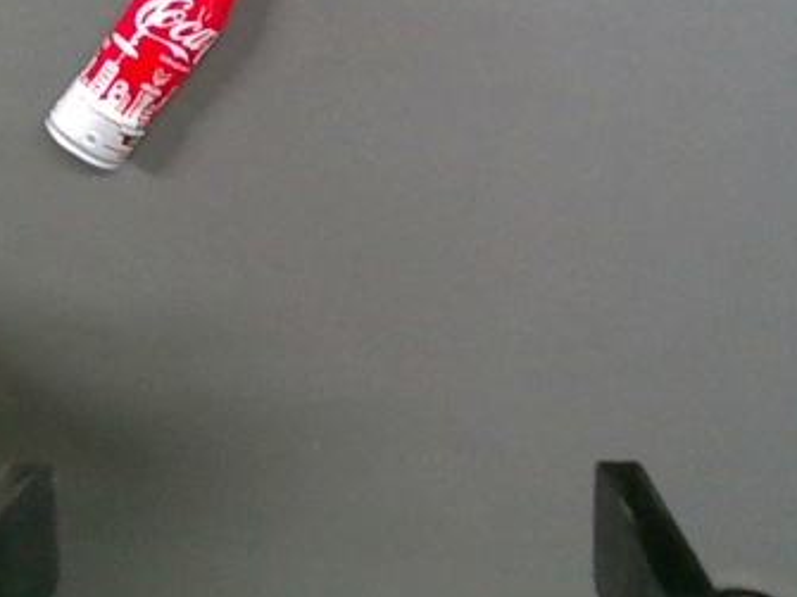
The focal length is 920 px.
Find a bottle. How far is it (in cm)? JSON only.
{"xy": [167, 27], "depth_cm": 52.5}
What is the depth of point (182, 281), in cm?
59.1
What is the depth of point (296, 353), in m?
0.595
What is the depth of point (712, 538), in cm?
60.1
